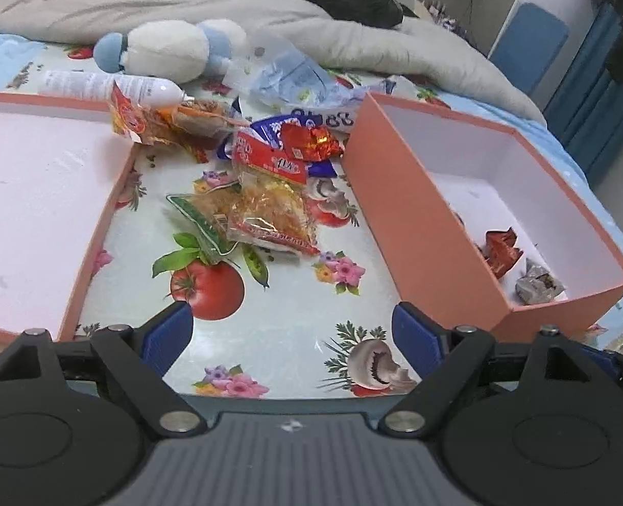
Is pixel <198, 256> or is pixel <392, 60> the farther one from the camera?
pixel <392, 60>

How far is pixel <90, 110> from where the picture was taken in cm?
42.8 centimeters

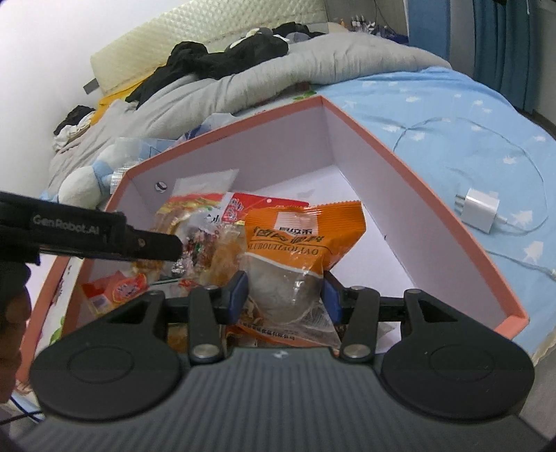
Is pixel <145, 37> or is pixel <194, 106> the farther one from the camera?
pixel <145, 37>

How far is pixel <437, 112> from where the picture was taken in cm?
42.8 centimeters

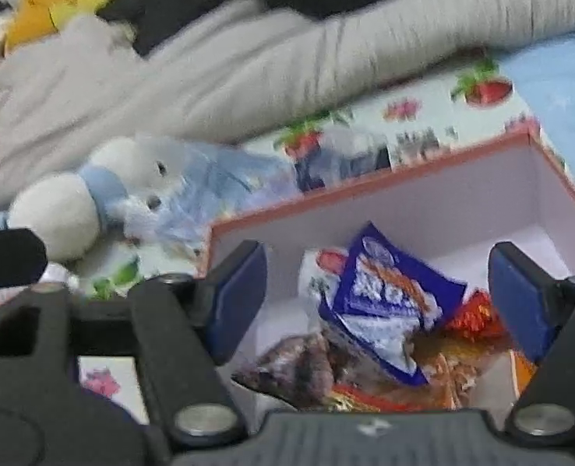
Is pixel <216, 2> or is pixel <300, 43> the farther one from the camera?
pixel <216, 2>

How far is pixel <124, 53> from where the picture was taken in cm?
111.0 centimeters

